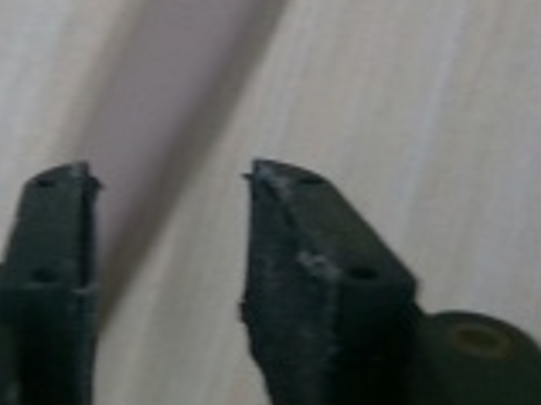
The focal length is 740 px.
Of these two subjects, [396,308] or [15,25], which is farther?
[15,25]

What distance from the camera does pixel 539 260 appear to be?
6.75 inches

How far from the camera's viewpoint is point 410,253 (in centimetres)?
16.8

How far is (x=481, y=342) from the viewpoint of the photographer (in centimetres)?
7.8

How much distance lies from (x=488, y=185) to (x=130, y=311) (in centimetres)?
8.2

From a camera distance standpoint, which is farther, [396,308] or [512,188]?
[512,188]

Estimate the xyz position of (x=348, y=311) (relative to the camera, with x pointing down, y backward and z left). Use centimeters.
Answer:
(1.1, -7.8, -0.7)

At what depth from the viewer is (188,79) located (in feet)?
0.547

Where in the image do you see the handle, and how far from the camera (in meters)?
(192, 32), 0.168 meters

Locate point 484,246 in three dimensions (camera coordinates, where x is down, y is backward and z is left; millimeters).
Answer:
(9, -170, -44)

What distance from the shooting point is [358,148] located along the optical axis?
170 mm

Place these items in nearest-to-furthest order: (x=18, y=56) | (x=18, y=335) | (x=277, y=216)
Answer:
(x=18, y=335)
(x=277, y=216)
(x=18, y=56)

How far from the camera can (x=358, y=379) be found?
0.080 m

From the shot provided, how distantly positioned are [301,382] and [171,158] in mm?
86

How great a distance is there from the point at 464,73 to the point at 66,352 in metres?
0.127

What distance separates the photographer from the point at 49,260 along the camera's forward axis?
77 mm

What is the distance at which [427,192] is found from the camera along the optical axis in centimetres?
17.0

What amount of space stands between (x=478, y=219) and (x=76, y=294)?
4.57 inches
